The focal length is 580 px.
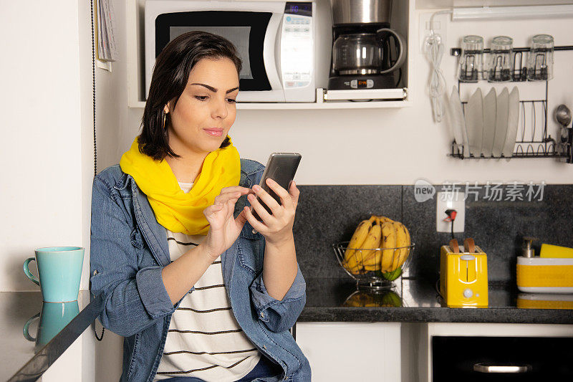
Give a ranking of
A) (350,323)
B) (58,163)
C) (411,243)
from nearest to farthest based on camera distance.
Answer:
(58,163), (350,323), (411,243)

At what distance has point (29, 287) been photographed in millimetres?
1212

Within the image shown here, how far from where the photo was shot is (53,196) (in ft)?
3.89

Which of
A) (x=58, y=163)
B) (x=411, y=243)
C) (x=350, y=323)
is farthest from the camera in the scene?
(x=411, y=243)

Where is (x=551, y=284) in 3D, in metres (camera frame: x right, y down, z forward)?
(0.86, 0.30, 1.89)

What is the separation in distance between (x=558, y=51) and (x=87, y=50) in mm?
1634

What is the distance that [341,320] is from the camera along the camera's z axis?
1.72 m

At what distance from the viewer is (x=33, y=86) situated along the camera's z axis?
116 cm

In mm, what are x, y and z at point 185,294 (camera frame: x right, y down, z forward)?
(-210, 213, 1206)

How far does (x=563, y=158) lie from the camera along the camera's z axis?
2080 millimetres

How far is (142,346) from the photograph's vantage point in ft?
4.24

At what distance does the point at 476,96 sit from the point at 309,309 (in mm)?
954

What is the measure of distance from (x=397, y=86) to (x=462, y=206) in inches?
20.0

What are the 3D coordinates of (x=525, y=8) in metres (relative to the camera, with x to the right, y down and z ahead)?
(0.84, -0.64, 2.04)

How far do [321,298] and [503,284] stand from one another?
0.71 m

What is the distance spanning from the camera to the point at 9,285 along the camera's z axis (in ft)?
3.95

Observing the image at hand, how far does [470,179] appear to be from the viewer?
2.14 meters

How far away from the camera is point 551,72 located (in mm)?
2029

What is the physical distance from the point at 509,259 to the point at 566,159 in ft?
1.33

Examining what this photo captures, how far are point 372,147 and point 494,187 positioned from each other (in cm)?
46

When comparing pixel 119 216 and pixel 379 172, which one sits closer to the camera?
pixel 119 216

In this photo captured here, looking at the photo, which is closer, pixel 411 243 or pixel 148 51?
pixel 148 51

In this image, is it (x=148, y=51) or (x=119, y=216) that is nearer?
(x=119, y=216)
